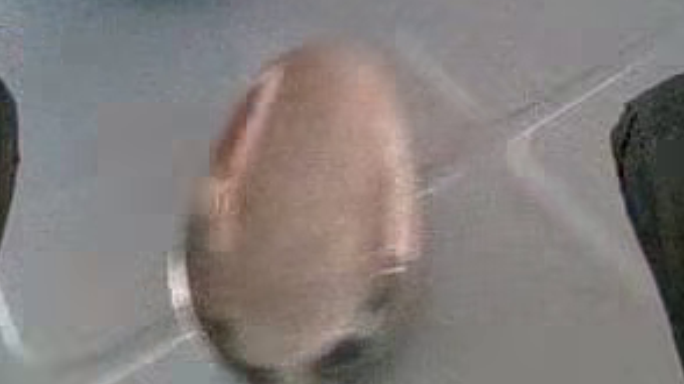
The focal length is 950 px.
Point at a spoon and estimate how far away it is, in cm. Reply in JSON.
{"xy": [289, 273], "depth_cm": 15.0}
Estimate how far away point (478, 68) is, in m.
0.208
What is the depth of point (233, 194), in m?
0.159
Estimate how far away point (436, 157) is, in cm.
18.5
